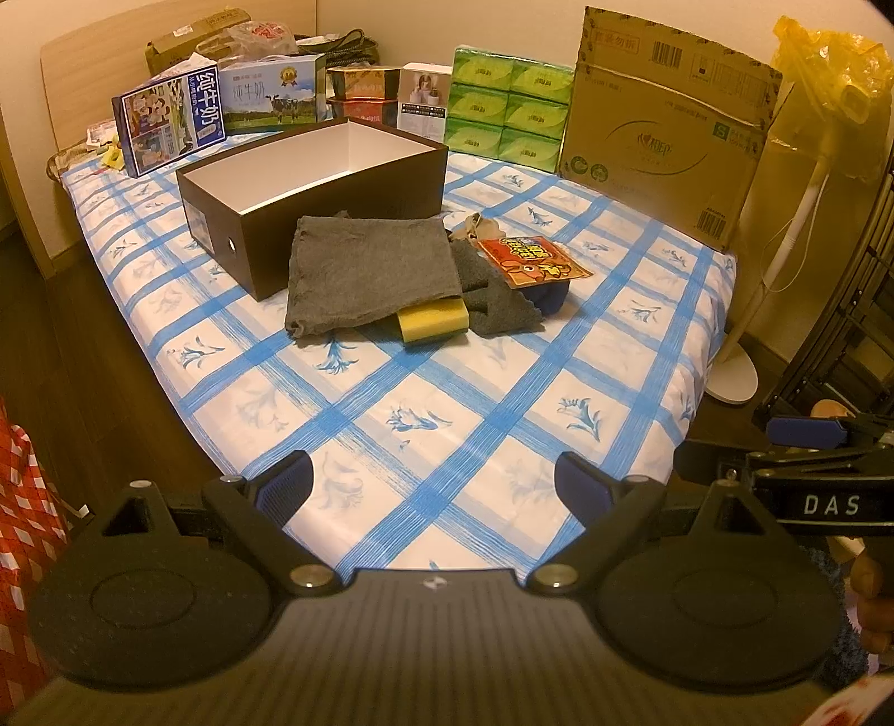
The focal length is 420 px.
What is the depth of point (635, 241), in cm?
66.0
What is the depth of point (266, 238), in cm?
43.2
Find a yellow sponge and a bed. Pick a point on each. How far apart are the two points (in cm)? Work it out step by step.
Yellow sponge: pixel (432, 321), depth ~ 42.1 cm
Bed: pixel (447, 391), depth ~ 40.8 cm
Gap across the image ~ 7.0 cm
Depth gap = 42.1 - 40.8 = 1.3 cm
Distance = sqrt(gap across the image**2 + depth gap**2) = sqrt(7.0**2 + 1.3**2) = 7.1 cm
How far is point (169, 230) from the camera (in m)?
0.582
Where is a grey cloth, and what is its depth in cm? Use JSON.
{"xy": [369, 268], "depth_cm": 45.0}
